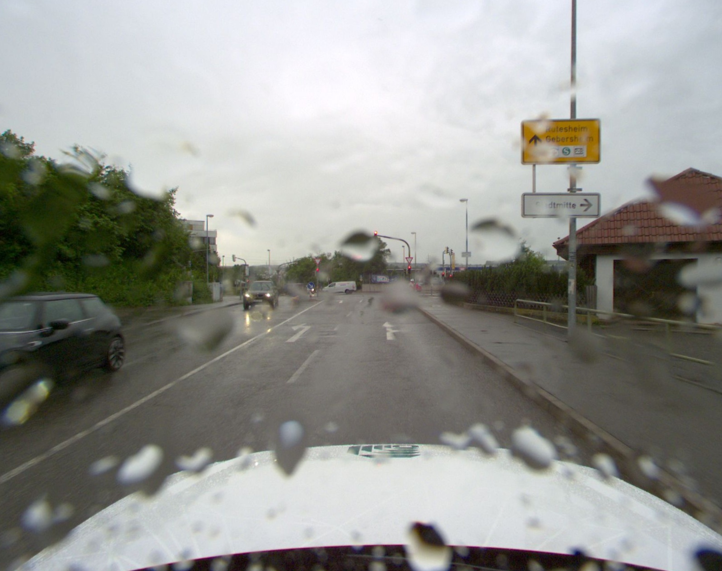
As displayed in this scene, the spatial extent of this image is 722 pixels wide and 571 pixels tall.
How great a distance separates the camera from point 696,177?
48.1 ft

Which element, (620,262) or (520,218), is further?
(620,262)

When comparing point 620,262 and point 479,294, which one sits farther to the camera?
point 479,294

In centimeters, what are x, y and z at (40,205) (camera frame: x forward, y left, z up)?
(1375, 974, 243)

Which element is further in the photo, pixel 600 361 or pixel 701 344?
pixel 701 344

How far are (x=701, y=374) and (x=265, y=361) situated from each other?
716cm

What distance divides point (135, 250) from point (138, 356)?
23517 millimetres

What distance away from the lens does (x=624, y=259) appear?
48.8 feet

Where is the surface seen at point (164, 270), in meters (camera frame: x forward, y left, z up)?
(31.97, 14.01, 1.10)

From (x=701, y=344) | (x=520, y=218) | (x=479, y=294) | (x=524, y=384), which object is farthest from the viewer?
(x=479, y=294)

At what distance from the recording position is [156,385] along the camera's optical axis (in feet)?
21.8

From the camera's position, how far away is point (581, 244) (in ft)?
49.8

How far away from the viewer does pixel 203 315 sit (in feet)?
69.7

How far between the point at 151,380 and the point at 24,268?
7700 millimetres

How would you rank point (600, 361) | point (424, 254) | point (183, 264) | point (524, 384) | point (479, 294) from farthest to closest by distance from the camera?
point (424, 254)
point (183, 264)
point (479, 294)
point (600, 361)
point (524, 384)

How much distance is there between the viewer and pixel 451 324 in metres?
13.0

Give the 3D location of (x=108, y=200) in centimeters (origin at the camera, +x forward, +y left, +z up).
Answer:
(1626, 915, 303)

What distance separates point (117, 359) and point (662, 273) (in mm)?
16152

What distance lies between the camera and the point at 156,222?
98.5 ft

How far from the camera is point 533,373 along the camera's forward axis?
6245 mm

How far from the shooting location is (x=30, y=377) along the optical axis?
5.77 metres

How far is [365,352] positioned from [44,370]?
17.4ft

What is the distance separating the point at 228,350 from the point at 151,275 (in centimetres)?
2082
